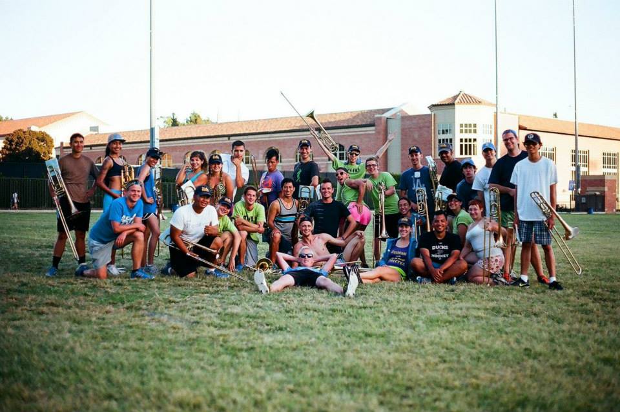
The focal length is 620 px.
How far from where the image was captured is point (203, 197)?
8.68 meters

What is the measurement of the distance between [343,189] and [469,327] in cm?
508

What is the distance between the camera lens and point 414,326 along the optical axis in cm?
567

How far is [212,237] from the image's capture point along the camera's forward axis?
29.5ft

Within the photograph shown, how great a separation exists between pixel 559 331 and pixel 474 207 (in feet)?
10.7

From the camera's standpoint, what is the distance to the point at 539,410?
3598 millimetres

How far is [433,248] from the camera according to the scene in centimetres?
852

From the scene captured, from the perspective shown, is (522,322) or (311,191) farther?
(311,191)

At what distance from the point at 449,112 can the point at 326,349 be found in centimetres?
4987

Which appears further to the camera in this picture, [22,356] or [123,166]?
[123,166]

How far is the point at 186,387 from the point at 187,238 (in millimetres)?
5111

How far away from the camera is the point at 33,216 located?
95.9 ft

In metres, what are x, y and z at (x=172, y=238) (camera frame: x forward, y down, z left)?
(8.67, 0.45, 1.92)

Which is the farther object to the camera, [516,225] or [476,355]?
[516,225]

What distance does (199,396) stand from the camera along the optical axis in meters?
3.72

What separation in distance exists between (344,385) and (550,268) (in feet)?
16.4

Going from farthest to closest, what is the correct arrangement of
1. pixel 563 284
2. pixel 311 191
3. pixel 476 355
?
1. pixel 311 191
2. pixel 563 284
3. pixel 476 355

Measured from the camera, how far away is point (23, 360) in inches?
175

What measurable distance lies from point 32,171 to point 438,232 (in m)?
38.3

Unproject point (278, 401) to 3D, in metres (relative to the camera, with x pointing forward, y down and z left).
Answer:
(3.65, 1.15, 0.18)

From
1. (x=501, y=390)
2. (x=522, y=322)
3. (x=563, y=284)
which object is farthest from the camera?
(x=563, y=284)

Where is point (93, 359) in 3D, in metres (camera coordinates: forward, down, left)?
(4.48, 1.11, 1.56)

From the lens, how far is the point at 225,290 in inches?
305
